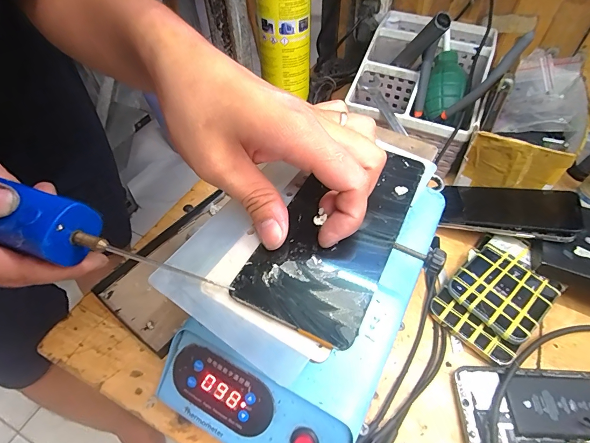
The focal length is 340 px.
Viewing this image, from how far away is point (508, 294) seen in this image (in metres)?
0.302

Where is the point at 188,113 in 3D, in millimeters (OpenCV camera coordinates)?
(-56, -57, 182)

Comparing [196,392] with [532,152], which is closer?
[196,392]

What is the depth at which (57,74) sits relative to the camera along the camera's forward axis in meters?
0.466

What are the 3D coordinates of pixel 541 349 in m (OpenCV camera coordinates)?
(0.217, 0.113, 0.291)

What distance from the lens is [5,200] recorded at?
0.625 feet

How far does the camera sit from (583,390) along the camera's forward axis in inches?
10.44

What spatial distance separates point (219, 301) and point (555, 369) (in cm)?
28.7

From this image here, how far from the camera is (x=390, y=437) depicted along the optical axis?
0.833 feet

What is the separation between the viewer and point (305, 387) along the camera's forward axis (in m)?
0.206

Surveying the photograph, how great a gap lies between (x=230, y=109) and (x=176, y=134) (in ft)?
0.111

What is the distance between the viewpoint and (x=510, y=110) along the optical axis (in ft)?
1.322

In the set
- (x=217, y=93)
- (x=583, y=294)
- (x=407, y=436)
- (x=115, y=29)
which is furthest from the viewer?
(x=583, y=294)

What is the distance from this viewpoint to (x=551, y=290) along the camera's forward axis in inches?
12.03

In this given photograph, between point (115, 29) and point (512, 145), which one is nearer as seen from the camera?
point (115, 29)

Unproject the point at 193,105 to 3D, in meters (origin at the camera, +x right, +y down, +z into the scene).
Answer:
(-0.052, -0.060, 0.181)

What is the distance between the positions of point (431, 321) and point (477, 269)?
69 millimetres

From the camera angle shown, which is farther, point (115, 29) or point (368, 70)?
point (368, 70)

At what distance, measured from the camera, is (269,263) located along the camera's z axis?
0.651 ft

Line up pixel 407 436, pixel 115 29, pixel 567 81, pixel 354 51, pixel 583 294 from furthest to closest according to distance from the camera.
pixel 354 51
pixel 567 81
pixel 583 294
pixel 407 436
pixel 115 29

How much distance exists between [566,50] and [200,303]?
0.536 meters

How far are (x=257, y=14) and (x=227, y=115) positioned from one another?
26.8cm

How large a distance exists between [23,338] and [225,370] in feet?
1.561
